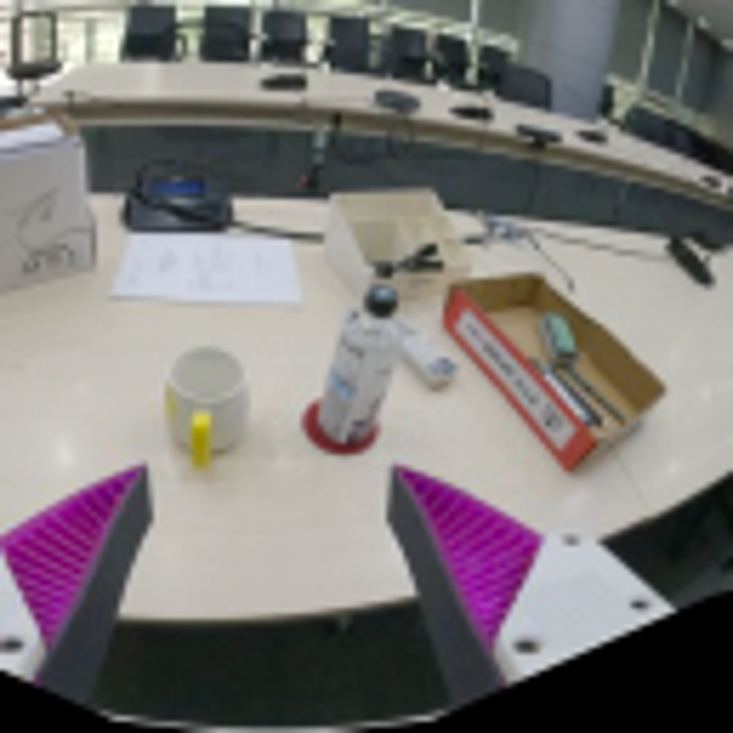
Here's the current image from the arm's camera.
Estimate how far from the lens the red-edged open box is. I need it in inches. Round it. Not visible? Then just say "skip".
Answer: 30 in.
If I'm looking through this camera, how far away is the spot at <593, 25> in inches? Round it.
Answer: 133 in.
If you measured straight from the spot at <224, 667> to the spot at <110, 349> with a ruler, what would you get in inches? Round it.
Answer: 33 in.
